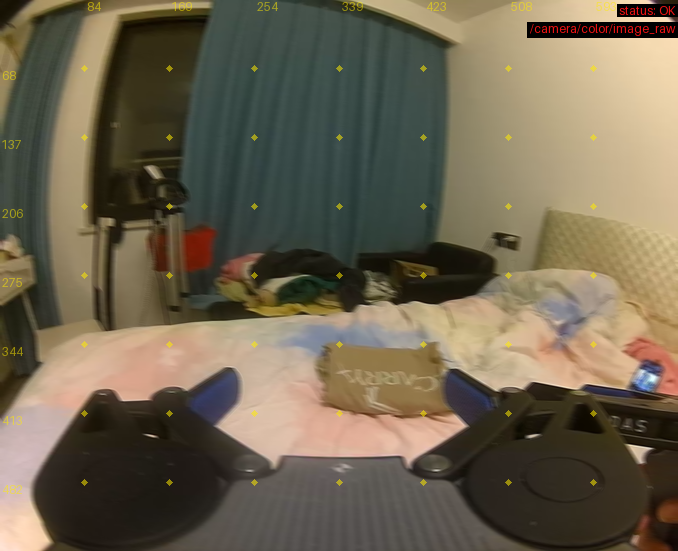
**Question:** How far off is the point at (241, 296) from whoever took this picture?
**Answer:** 164 centimeters, roughly.

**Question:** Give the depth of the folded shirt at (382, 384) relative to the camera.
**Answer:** Its depth is about 65 centimeters.

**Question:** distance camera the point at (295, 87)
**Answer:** 165 centimeters or so.

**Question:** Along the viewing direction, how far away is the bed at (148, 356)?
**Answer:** The bed at (148, 356) sits about 68 centimeters away.

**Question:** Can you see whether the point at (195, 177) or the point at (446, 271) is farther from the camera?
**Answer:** The point at (446, 271) is further away.

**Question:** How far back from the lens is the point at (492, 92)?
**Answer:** Roughly 165 centimeters from the viewpoint.

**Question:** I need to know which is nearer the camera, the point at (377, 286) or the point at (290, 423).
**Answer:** The point at (290, 423) is the nearer one.

